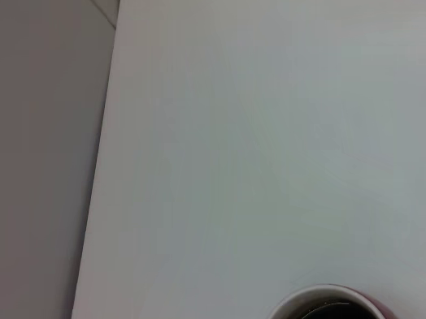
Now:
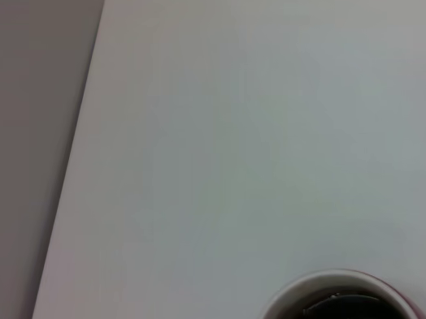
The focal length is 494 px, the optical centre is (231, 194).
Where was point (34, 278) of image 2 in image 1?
[69, 297]
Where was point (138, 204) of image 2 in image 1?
[156, 230]
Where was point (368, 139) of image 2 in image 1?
[349, 170]
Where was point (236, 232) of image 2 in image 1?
[242, 252]
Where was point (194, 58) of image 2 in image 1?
[199, 100]
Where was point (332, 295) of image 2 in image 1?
[323, 304]
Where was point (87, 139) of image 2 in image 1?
[108, 173]
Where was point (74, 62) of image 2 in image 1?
[93, 106]
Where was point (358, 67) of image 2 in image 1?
[339, 108]
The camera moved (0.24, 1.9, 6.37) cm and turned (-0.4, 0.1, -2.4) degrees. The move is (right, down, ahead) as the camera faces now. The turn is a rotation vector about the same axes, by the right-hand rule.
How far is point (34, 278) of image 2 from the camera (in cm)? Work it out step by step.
Match in image 1: (69, 297)
Lens distortion: small
With the camera's turn undone = (69, 297) rotated by (0.4, -0.1, 2.4) degrees = (64, 287)
Disparity in x = 64 - 34 = 30 px
Pixels from centre = 64 - 231 = -167 px
Depth = (focal length · move right - pixels from centre · move ahead) / disparity = (494 · 0.24 - (-167) · 6.37) / 30 = (118.56 - (-1063.79)) / 30 = 1182.35 / 30 = 39.4 cm
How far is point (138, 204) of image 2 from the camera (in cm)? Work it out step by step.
Match in image 1: (156, 230)
Lens distortion: small
With the camera's turn undone = (156, 230) rotated by (0.4, -0.1, 2.4) degrees = (154, 223)
Disparity in y = 223 - 204 = 19 px
Pixels from centre = 223 - 194 = 29 px
Depth = (focal length · move down - pixels from centre · move ahead) / disparity = (494 · 1.9 - 29 · 6.37) / 19 = (938.6 - 184.73) / 19 = 753.87 / 19 = 39.7 cm
